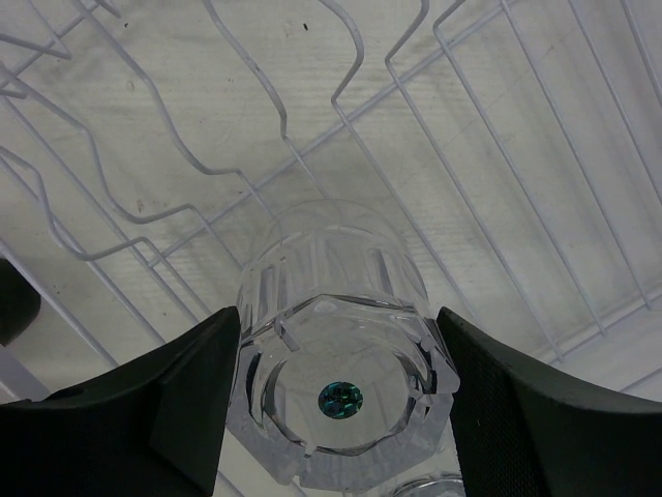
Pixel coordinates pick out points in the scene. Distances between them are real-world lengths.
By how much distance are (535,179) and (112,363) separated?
0.910 feet

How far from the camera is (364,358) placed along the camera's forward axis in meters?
0.117

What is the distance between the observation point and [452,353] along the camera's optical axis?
4.90 inches

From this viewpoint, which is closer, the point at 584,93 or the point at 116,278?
the point at 584,93

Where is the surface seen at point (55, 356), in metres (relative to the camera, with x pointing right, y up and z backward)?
(-0.183, -0.065, -0.258)

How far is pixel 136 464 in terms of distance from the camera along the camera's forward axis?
2.95 inches

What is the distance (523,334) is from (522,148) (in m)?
0.116

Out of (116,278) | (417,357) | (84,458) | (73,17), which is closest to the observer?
(84,458)

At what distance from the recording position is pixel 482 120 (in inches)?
8.73

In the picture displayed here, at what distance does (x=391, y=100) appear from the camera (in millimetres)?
218

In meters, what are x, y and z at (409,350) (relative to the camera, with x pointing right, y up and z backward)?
(0.020, -0.027, -0.116)

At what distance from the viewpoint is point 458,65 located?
0.699 ft

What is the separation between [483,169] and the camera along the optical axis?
0.750ft

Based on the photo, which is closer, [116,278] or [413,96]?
[413,96]

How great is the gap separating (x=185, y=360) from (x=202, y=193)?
152 mm

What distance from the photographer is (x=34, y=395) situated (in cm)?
14.0

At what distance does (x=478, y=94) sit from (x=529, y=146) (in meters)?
0.041

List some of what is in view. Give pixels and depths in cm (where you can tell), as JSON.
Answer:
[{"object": "dish rack", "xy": [498, 155], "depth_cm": 22.7}, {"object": "upturned clear glass", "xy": [342, 343]}]
